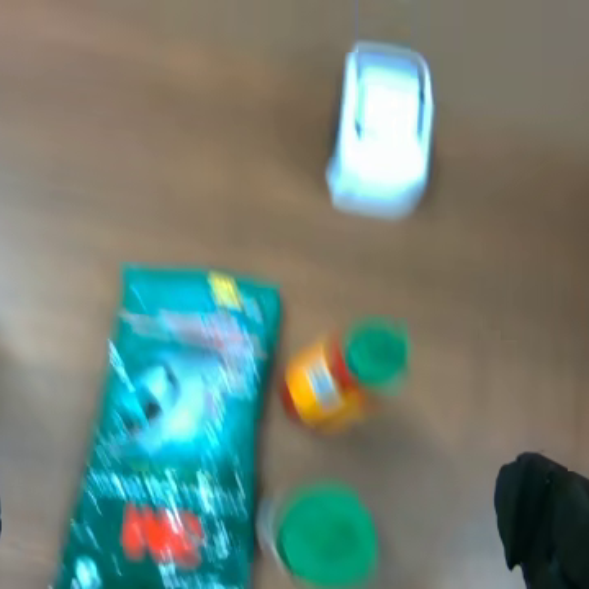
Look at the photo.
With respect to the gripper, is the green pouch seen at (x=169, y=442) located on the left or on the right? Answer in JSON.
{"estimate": "left"}
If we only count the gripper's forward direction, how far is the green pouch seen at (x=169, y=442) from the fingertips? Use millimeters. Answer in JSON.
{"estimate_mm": 249}
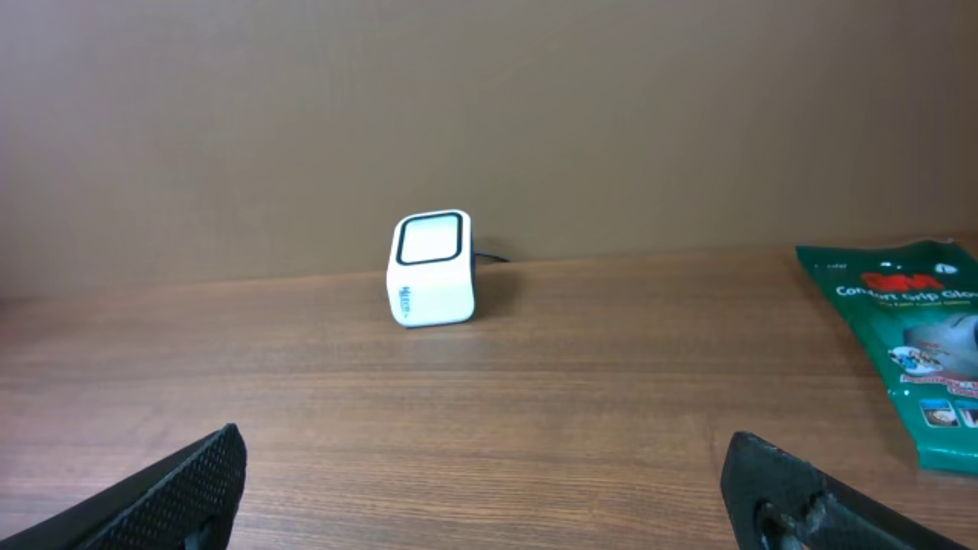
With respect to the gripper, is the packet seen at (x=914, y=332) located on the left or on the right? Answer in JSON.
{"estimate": "right"}
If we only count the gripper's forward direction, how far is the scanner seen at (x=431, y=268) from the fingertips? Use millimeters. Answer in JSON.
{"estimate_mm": 392}
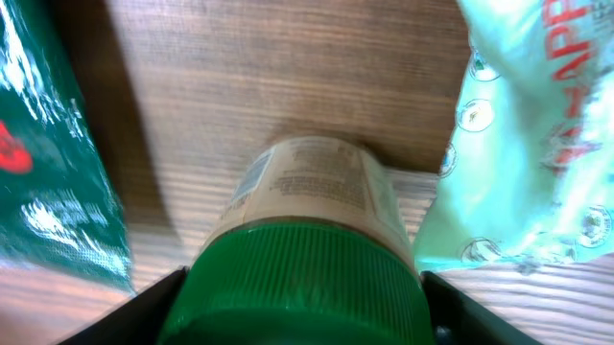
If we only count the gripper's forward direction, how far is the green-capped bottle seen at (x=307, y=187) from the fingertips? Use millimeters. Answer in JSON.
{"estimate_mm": 11}
